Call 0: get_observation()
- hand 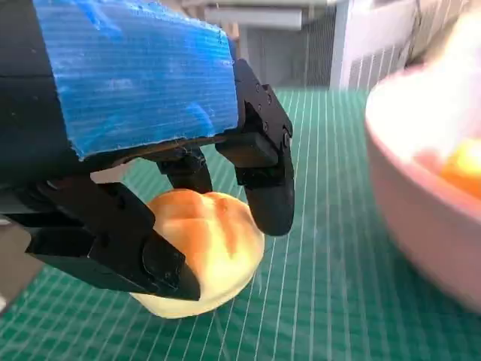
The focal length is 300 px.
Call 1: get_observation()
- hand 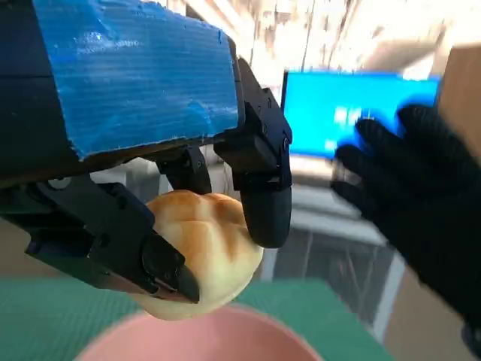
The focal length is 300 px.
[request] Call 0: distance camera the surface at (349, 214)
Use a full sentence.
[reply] The depth of the surface at (349, 214) is 0.235 m.
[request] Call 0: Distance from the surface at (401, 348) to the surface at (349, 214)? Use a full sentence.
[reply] The estimated distance from the surface at (401, 348) to the surface at (349, 214) is 0.102 m.
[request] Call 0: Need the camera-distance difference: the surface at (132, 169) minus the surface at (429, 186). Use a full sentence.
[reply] The depth offset of the surface at (132, 169) relative to the surface at (429, 186) is 0.201 m.
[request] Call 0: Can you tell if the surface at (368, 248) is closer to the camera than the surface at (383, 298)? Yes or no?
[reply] No.
